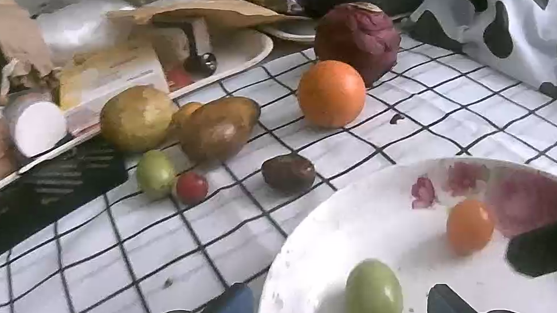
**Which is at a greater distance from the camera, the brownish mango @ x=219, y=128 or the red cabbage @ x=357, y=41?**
The red cabbage

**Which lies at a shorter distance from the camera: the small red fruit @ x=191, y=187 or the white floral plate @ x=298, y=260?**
The white floral plate

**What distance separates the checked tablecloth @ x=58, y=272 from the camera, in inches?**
9.2 inches

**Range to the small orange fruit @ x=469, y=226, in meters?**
0.213 meters

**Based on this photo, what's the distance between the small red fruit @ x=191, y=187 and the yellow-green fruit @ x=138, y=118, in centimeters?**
8.2 centimeters

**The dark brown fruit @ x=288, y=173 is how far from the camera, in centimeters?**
26.8 centimeters

